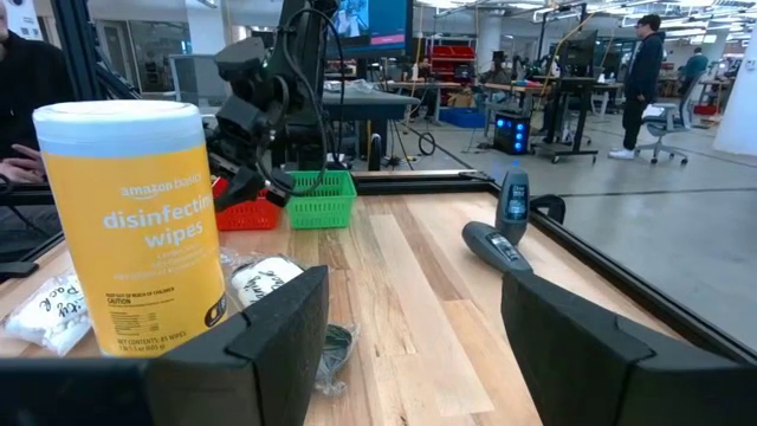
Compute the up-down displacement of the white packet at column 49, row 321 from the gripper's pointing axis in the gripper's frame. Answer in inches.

6.0 down

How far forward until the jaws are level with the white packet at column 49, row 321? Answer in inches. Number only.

7.4

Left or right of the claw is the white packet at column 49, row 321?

left

